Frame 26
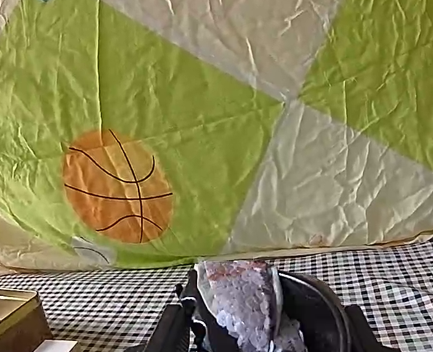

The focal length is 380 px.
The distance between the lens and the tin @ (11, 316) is 31 cm.
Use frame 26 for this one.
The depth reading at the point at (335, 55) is 45 cm.
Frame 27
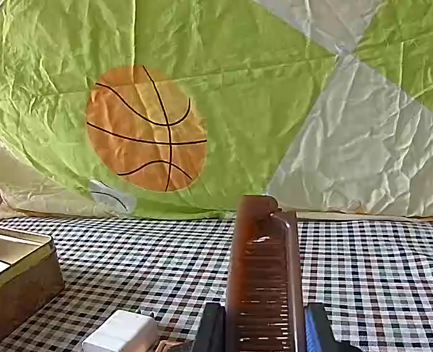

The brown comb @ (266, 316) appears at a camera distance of 11 cm.
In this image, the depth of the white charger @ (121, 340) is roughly 24 cm.
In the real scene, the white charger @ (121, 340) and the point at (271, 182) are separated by 27 cm, point to point.
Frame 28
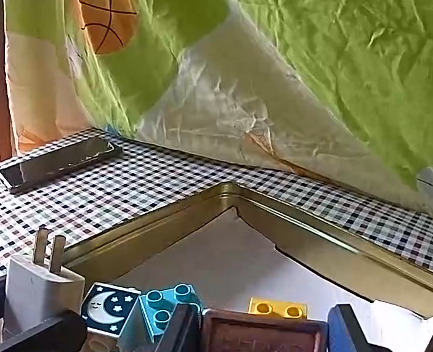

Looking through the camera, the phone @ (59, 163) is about 45 cm away.
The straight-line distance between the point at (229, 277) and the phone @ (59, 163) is 29 cm.
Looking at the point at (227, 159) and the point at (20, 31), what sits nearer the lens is the point at (227, 159).
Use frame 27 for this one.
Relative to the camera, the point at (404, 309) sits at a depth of 27 cm.
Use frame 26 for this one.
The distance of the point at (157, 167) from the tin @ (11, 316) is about 26 cm.
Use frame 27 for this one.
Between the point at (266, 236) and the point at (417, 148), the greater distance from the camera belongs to the point at (417, 148).
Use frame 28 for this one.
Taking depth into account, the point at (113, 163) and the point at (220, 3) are 23 cm apart.
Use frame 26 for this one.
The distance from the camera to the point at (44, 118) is 49 cm.
